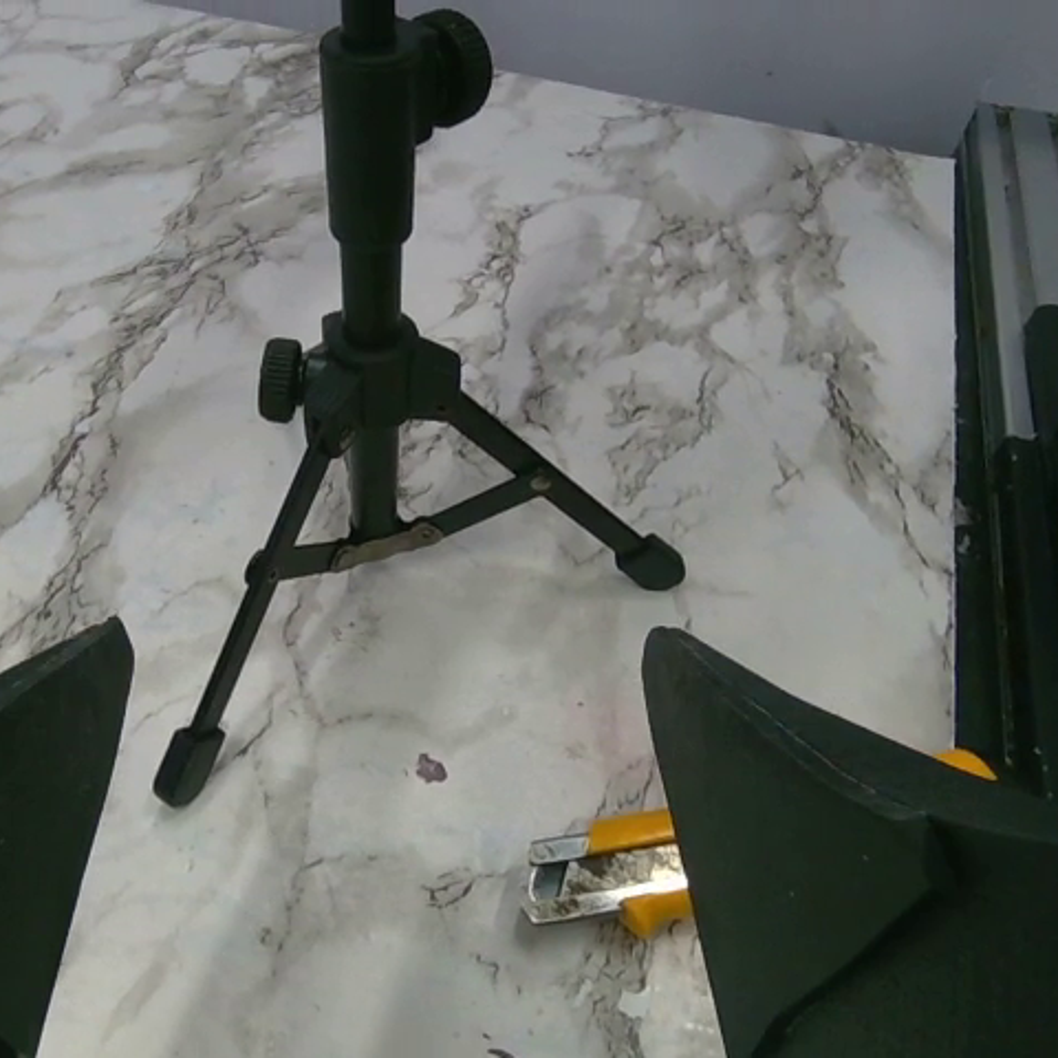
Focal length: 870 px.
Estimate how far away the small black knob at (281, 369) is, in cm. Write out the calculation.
True size ≈ 2.1 cm
Endpoints: (281, 340), (281, 422)
Size in the image = 422 - 340 = 82 px
Depth = focal length × true size / size in the image = 870 × 2.1 / 82 = 22.3 cm
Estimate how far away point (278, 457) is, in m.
0.317
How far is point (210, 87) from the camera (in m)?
0.514
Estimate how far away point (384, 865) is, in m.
0.224
